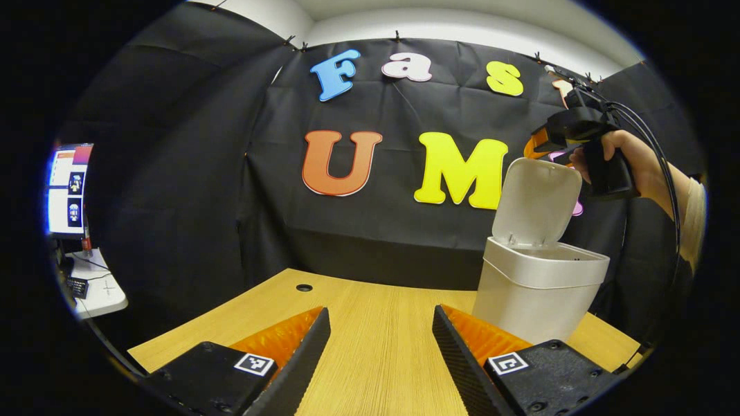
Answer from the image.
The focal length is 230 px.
Input: what depth is the point at 279,82 at
Options: 798 millimetres | 270 millimetres | 1373 millimetres | 464 millimetres
Output: 798 millimetres
Input: How far does the camera sit from the point at 359,315?
Options: 239 millimetres | 472 millimetres
Output: 472 millimetres
Input: Would you say the point at 237,288 or the light wooden tabletop seen at 374,367 is farther from the camera?
Options: the light wooden tabletop seen at 374,367 | the point at 237,288
Output: the point at 237,288
Input: From the camera's point of view, is the point at 335,260 or the point at 530,150 farther away?
Options: the point at 530,150 | the point at 335,260
Output: the point at 335,260
Input: Which one is closer to the lens, the point at 385,156 or the point at 549,261, in this image?
Options: the point at 549,261 | the point at 385,156
Output: the point at 549,261
Input: How far is it from the light wooden tabletop seen at 374,367 over to the point at 237,288?
Options: 2003 millimetres | 409 millimetres | 1179 millimetres | 695 millimetres
Output: 695 millimetres
Input: what is distance between the point at 279,82 and the point at 335,260
Options: 192 millimetres | 914 millimetres | 419 millimetres | 88 millimetres
Output: 914 millimetres
